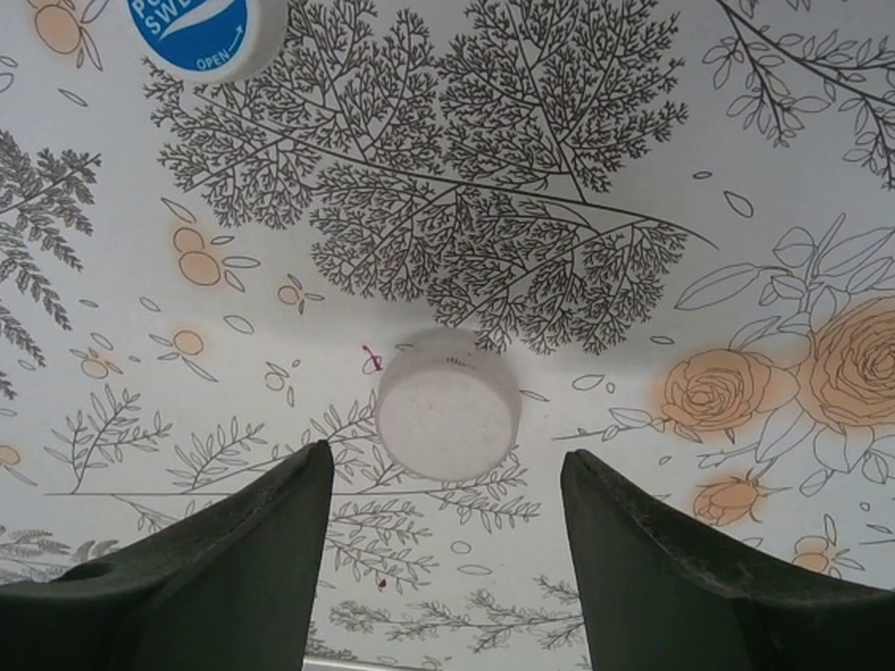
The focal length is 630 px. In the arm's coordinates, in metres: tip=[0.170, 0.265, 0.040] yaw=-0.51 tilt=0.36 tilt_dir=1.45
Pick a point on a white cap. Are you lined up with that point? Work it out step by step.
White cap: pixel (207, 40)
Spot straight below the gripper: (456, 413)
Gap right in the picture ≈ -0.050 m
Gap up in the picture ≈ 0.087 m
Picture right, in the arm's axes = (cos(yaw), sin(yaw)) = (cos(-0.51), sin(-0.51)) = (0.873, -0.488)
Picture up, in the arm's axes = (-sin(yaw), cos(yaw)) = (0.488, 0.873)
Move = gap right * picture right + gap up * picture up = -0.050 * (0.873, -0.488) + 0.087 * (0.488, 0.873) = (-0.001, 0.100) m
Target = tip + move = (0.170, 0.265) + (-0.001, 0.100) = (0.169, 0.365) m
Distance to move = sqrt((-0.001)^2 + 0.100^2) = 0.100 m
Lined up (within 0.02 m)? 0.100 >= 0.02, so no
